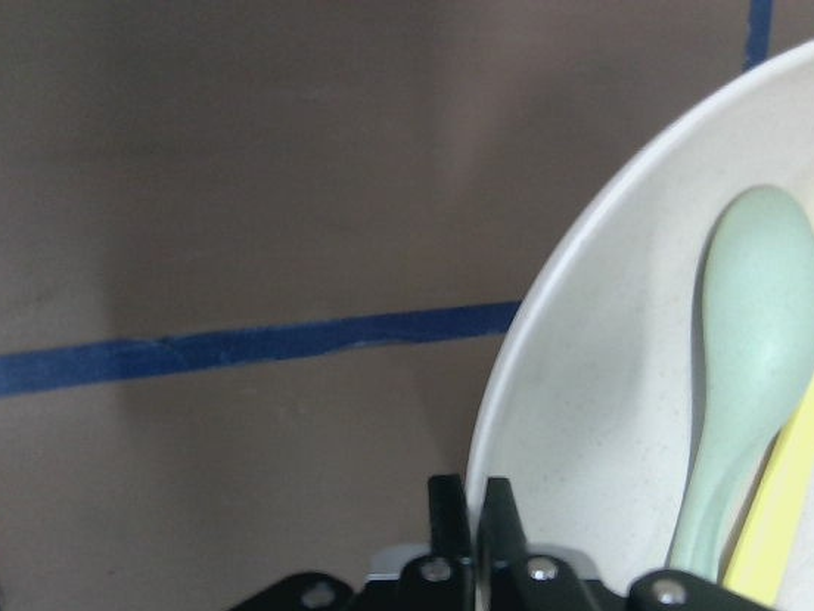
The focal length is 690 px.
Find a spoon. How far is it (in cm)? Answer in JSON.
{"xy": [766, 291], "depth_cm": 16.2}
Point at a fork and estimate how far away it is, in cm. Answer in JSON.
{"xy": [766, 542], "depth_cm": 19.2}
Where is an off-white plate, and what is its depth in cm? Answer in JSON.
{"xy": [589, 427], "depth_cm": 17.1}
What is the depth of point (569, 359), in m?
0.160
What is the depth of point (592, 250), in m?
0.144
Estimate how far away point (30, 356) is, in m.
0.166
